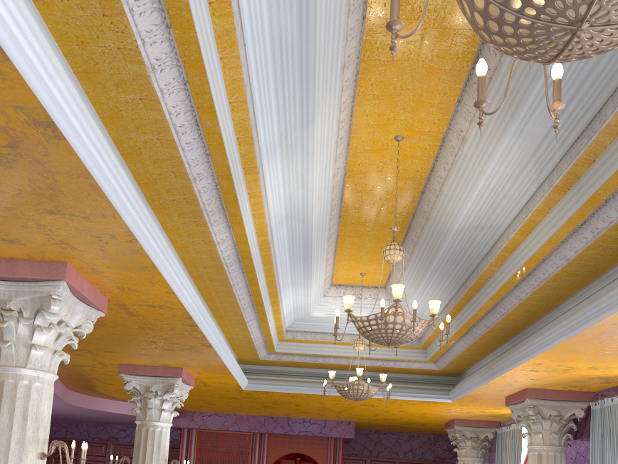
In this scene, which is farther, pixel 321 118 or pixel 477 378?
pixel 477 378

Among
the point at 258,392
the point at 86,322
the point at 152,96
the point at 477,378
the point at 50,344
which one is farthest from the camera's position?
the point at 258,392

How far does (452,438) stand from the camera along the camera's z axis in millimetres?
14395

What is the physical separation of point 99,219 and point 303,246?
148 inches

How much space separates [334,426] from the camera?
51.2ft

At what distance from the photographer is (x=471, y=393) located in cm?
1023

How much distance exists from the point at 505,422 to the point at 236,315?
26.3 feet

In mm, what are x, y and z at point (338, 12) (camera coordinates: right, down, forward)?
(190, -1395, 4569)

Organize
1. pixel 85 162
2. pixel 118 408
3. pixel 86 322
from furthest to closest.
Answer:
pixel 118 408, pixel 86 322, pixel 85 162

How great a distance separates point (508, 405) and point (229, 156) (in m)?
7.54

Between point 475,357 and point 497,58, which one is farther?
point 475,357

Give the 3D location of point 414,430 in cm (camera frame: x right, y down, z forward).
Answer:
(311, 569, 1716)

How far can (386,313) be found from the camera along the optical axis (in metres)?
5.39

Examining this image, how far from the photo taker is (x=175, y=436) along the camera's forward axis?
58.0 feet

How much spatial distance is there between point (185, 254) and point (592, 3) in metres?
5.04

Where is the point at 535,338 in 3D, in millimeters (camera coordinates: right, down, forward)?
(2662, 1224, 7157)

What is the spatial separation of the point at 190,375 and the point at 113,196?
21.8 feet

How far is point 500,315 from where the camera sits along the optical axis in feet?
25.7

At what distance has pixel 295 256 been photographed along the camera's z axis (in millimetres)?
8078

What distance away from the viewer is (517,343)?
27.7 ft

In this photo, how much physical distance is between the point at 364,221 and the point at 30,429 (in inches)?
191

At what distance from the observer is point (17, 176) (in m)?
3.77

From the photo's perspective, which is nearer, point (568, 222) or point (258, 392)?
point (568, 222)
